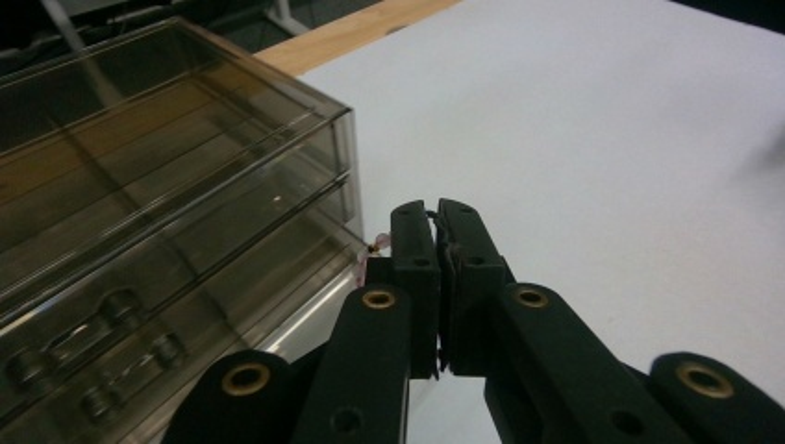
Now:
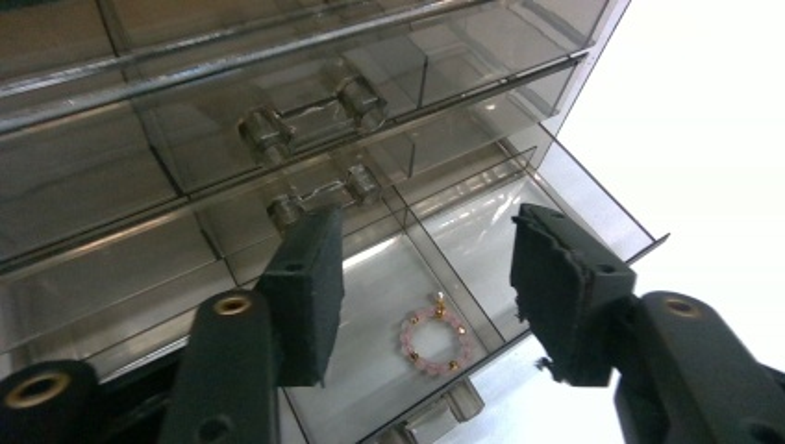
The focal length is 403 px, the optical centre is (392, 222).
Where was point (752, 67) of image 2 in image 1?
[536, 106]
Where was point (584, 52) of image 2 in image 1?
[345, 175]
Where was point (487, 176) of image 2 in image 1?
[323, 275]
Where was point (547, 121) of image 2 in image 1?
[347, 224]
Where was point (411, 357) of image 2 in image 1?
out of view
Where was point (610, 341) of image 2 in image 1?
on the gripper
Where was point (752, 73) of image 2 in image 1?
[536, 111]
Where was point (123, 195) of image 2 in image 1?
out of view
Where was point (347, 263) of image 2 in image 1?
hidden
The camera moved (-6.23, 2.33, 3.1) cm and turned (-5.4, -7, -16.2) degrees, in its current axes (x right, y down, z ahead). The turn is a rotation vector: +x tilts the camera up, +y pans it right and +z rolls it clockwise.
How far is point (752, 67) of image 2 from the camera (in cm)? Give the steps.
Match in image 1: (536, 106)
Lens distortion: small
With the camera's turn undone = (536, 106) rotated by (5.4, 7, 16.2) degrees = (634, 113)
Disparity in x = 634 - 752 = -118 px
Pixels from centre = 634 - 392 = 242 px
Depth = (focal length · move right - pixels from centre · move ahead) / disparity = (403 · (-6.23) - 242 · 3.1) / (-118) = (-2510.69 - 750.2) / (-118) = -3260.89 / (-118) = 27.6 cm
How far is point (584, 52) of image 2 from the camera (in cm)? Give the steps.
Match in image 1: (345, 175)
Lens distortion: small
With the camera's turn undone = (345, 175) rotated by (5.4, 7, 16.2) degrees = (414, 132)
Disparity in x = 414 - 584 = -170 px
Pixels from centre = 414 - 392 = 22 px
Depth = (focal length · move right - pixels from centre · move ahead) / disparity = (403 · (-6.23) - 22 · 3.1) / (-170) = (-2510.69 - 68.2) / (-170) = -2578.89 / (-170) = 15.2 cm
